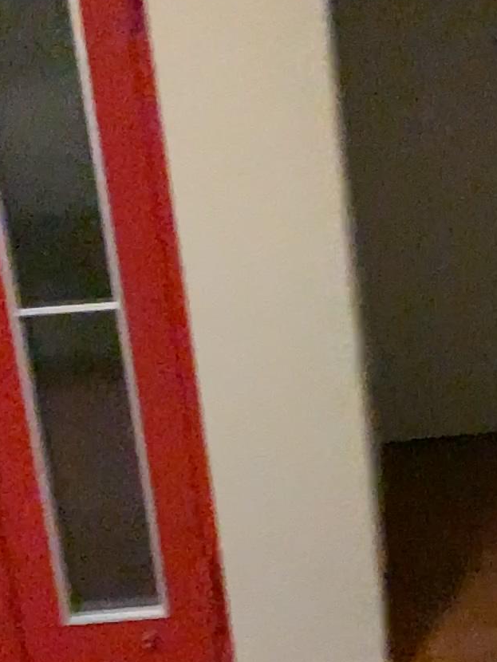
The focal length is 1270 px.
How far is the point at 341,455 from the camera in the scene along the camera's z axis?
314 centimetres

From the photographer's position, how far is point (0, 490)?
11.4 ft

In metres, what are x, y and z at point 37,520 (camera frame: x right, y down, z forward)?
(-0.57, 0.51, 3.47)

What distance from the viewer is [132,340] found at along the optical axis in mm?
3334

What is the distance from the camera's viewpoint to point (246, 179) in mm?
3029

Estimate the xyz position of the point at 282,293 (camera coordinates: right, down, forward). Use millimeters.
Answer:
(82, -90, 3077)

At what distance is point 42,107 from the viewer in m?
3.27

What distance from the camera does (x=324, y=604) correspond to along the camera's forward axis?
3.24 meters

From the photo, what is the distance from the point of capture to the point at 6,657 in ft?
11.7

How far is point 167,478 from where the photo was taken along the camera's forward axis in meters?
3.40

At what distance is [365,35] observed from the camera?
4.99m

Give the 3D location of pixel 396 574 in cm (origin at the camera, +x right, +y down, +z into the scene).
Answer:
(47, 78, 403)
